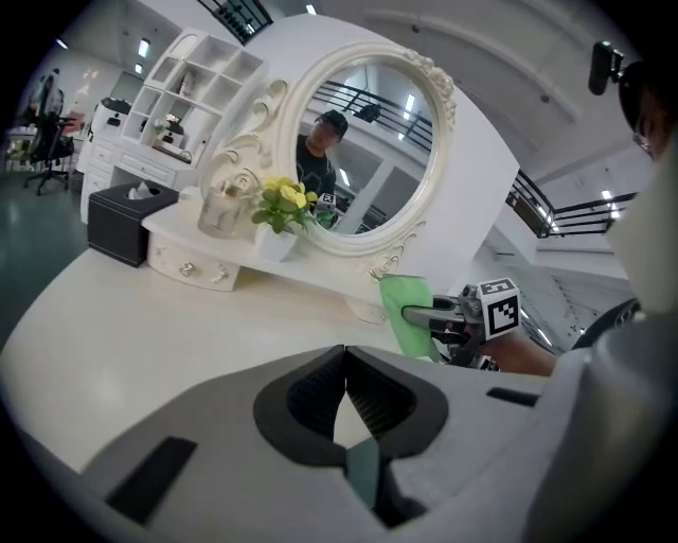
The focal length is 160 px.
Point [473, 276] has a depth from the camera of 120.2 inches.
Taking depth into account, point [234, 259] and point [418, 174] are 133.9 inches apart.
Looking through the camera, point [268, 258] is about 11.6 inches away.
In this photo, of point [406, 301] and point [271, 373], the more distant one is point [406, 301].
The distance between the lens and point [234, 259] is 9.4 inches.
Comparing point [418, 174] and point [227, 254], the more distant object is point [418, 174].
